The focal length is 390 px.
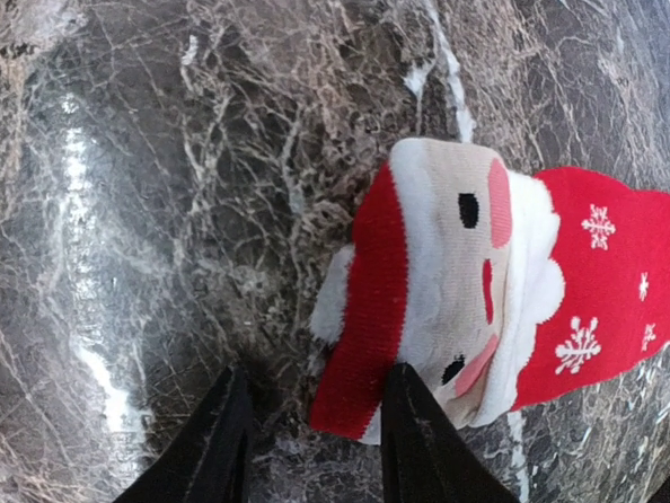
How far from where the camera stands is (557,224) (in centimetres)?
10.3

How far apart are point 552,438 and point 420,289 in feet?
0.358

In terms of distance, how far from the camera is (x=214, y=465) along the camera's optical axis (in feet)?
0.175

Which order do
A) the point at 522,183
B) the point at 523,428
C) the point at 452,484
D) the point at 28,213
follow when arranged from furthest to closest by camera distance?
the point at 523,428 > the point at 522,183 > the point at 28,213 > the point at 452,484

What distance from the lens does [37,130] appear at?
0.236 feet

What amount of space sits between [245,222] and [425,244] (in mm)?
42

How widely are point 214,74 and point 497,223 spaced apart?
0.077 meters

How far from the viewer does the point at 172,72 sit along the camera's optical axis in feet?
0.267

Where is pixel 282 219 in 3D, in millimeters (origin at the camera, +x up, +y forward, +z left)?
(8, 92, 13)

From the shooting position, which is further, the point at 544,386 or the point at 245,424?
the point at 544,386

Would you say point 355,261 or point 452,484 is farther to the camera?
point 355,261

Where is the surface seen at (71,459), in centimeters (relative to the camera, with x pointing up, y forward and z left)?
(-5.8, 7.8, 7.1)

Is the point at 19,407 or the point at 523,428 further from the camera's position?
the point at 523,428

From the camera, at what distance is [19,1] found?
65 mm

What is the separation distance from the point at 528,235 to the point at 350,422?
0.067 metres

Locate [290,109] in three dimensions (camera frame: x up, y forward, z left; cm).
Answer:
(3.5, 9.1, 1.1)

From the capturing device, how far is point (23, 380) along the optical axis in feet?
0.242

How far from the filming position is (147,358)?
8.4 centimetres

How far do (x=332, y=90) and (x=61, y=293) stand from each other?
85 mm

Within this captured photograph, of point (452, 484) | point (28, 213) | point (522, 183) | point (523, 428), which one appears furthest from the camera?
point (523, 428)

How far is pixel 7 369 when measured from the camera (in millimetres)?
72

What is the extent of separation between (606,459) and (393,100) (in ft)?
0.660

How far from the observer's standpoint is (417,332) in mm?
84
